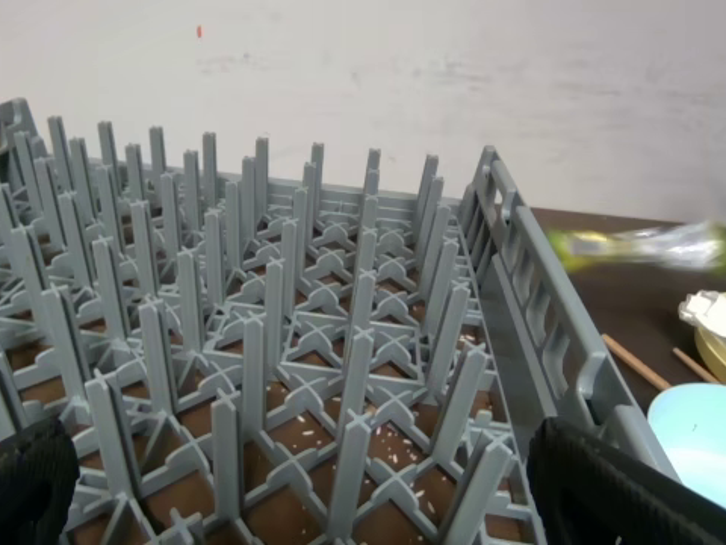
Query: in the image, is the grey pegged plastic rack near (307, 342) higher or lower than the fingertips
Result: Higher
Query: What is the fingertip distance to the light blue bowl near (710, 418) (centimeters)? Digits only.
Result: 30.7
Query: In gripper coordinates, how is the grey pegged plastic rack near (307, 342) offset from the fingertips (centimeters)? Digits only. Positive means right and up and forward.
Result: (0.8, -12.0, 21.3)
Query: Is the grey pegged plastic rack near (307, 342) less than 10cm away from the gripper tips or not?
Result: No
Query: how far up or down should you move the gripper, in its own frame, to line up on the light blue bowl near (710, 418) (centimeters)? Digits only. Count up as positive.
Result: -12.6
